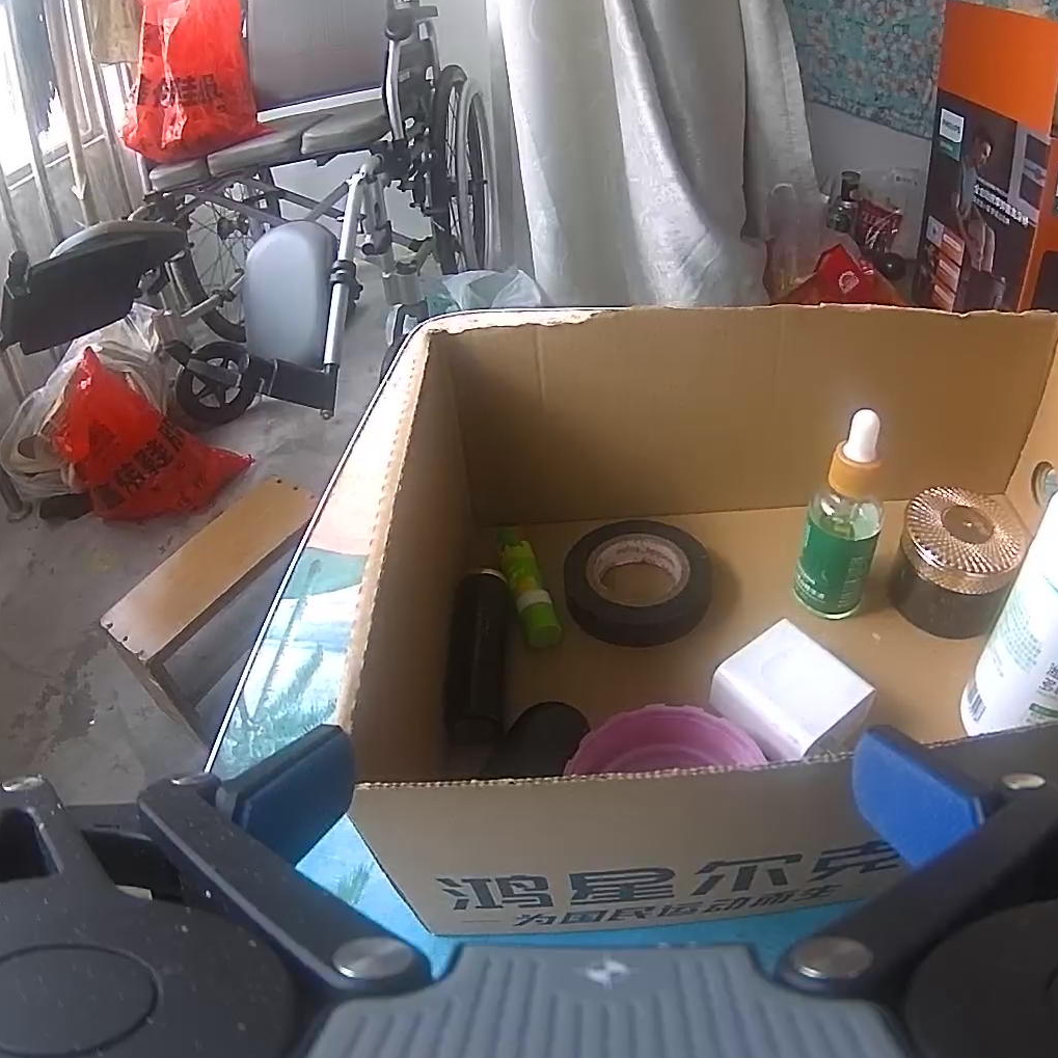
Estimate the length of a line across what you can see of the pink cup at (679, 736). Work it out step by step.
Real span ≈ 6.2 cm
Edge pixels: (580, 743), (746, 732)
Span in the image = √((746 − 580)² + (743 − 732)²) = 166 px
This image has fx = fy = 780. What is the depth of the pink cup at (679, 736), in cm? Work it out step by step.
Depth = focal length × real span / span in the image = 780 × 6.2 / 166 = 29.1 cm
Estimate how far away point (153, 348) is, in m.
1.23
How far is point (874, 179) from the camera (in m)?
1.78
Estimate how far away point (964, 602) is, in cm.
31.7
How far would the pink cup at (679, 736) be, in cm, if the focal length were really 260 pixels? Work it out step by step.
Depth = focal length × real span / span in the image = 260 × 6.2 / 166 = 9.7 cm
